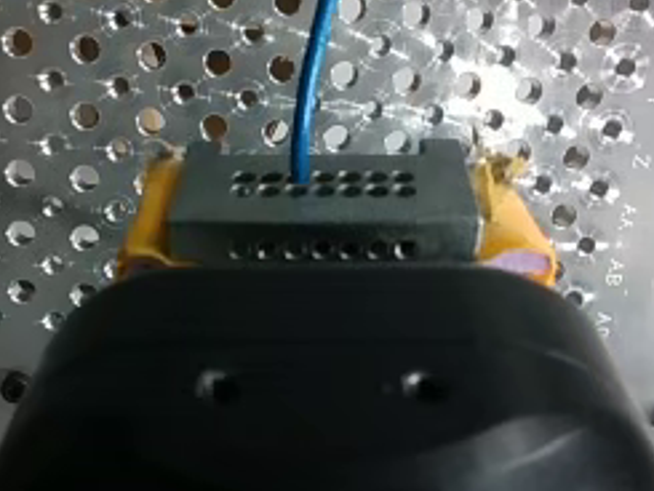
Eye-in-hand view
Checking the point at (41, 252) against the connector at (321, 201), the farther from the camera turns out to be the point at (41, 252).
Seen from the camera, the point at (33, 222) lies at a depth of 257 mm.
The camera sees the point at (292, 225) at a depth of 112 mm.
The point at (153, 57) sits 248 mm from the camera.
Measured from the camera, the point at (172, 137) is 255 mm away.
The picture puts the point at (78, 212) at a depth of 258 mm.
